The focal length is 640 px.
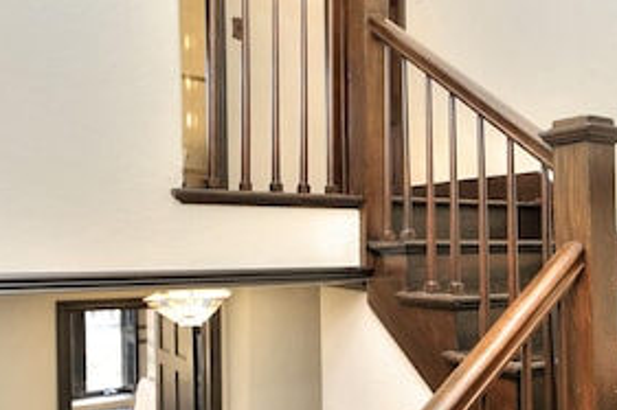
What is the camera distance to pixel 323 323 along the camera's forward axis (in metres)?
2.55

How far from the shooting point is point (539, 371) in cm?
161

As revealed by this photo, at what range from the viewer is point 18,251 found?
190 cm

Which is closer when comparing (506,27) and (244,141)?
(244,141)

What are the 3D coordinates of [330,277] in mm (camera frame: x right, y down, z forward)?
(83, 262, 2242)

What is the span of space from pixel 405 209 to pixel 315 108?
7.51 ft

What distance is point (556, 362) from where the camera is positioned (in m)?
1.49

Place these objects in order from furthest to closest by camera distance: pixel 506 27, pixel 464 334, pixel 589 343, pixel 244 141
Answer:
1. pixel 506 27
2. pixel 244 141
3. pixel 464 334
4. pixel 589 343

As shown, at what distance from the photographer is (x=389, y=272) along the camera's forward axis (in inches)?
85.8

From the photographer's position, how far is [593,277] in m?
1.32

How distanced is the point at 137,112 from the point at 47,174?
32 cm

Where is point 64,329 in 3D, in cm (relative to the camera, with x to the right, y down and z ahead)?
(-143, 77, 393)

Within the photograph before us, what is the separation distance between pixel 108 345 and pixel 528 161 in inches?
253

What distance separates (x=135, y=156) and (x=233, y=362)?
7.62 feet

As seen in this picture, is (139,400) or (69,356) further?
(139,400)

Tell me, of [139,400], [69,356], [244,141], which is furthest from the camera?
[139,400]

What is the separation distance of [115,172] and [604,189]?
1400 millimetres

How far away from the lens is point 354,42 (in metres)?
2.34

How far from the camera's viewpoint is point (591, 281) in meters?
1.32

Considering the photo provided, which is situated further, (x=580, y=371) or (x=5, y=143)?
(x=5, y=143)

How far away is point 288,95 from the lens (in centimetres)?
431

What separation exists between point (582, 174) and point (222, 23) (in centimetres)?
277

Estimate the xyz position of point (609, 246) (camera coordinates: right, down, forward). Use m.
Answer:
(0.66, 0.09, 1.34)
